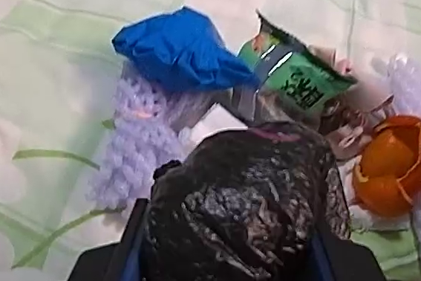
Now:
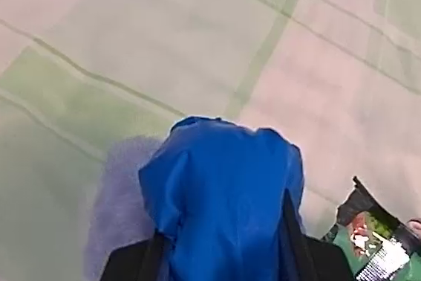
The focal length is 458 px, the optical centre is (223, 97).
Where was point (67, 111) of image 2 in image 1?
[51, 30]
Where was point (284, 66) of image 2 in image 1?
out of view
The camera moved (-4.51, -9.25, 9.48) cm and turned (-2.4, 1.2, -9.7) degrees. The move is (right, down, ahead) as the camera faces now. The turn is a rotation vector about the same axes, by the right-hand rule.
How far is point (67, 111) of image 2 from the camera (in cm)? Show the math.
Match in image 1: (51, 30)
Lens distortion: too large to triangulate
Depth ~ 22.3 cm
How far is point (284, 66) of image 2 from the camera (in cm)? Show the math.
Match in image 1: out of view, so can't triangulate
Depth ~ 29.4 cm
